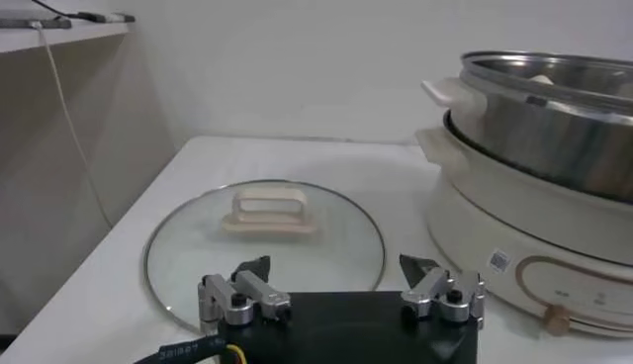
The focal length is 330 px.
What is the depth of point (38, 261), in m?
0.846
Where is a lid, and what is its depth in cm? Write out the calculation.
Location: (291, 222)
Opposite edges: (144, 274), (372, 220)
Size in pixels = √((372 − 144)² + (274 − 220)²) = 234 px
True size ≈ 28.2 cm
Distance from the camera = focal length × true size / size in pixels = 330 × 28.2 / 234 = 39.8 cm
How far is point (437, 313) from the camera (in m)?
0.156
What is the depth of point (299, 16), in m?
0.587
